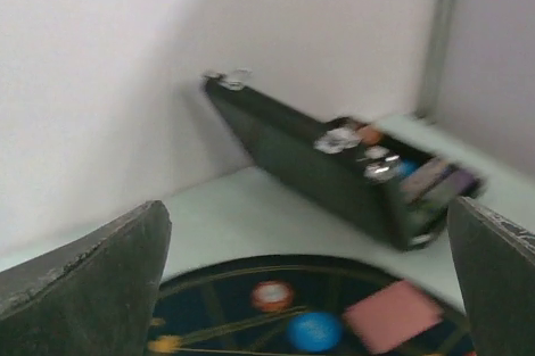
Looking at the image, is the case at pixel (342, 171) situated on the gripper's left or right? right
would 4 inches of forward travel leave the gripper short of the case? yes
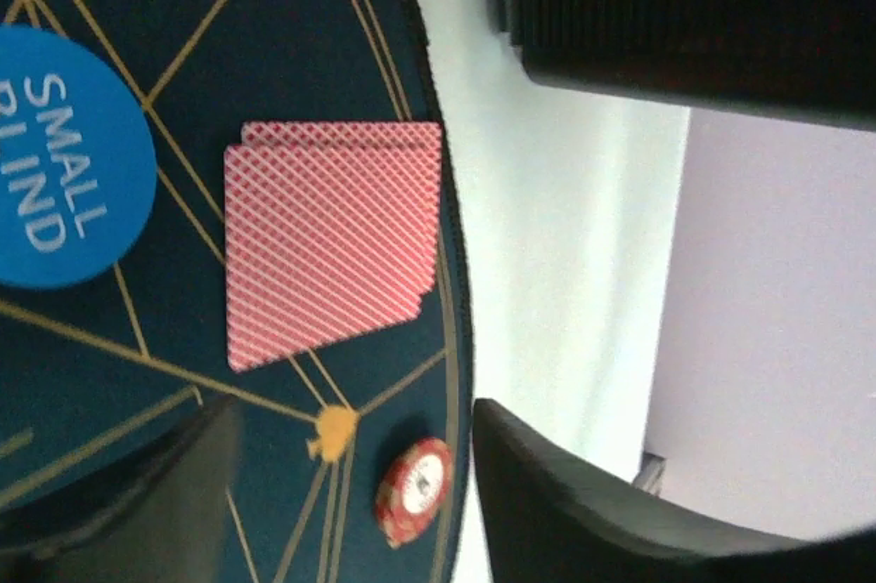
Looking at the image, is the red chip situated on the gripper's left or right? right
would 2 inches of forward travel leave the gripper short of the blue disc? no
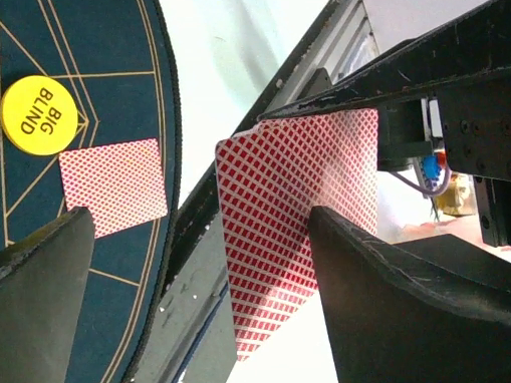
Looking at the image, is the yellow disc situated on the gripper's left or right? left
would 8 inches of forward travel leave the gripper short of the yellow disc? no
